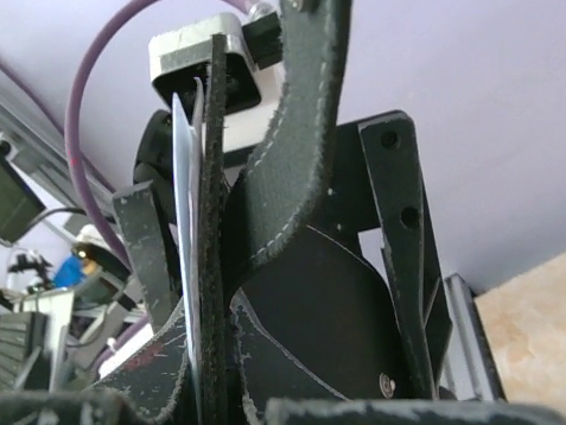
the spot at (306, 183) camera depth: 77 mm.
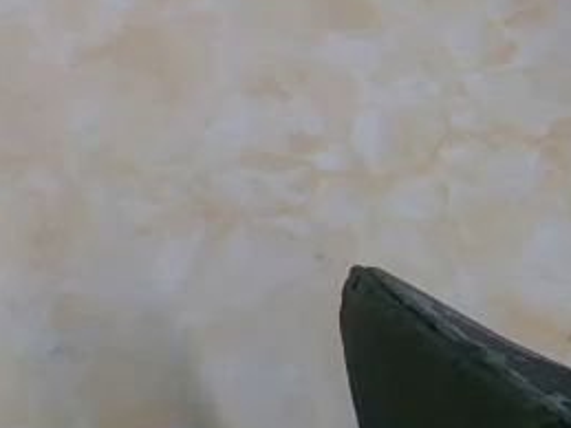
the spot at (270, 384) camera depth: 221 mm.
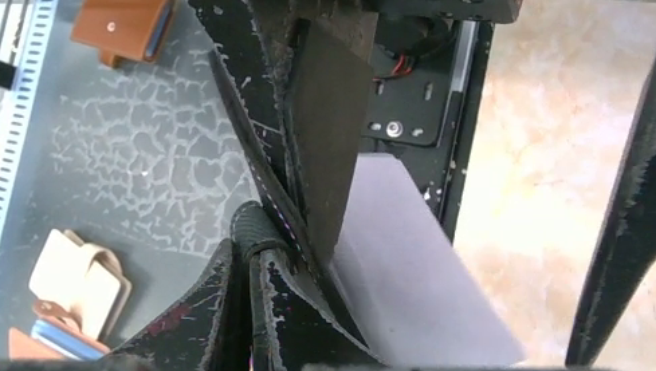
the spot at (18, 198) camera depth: 624 mm.
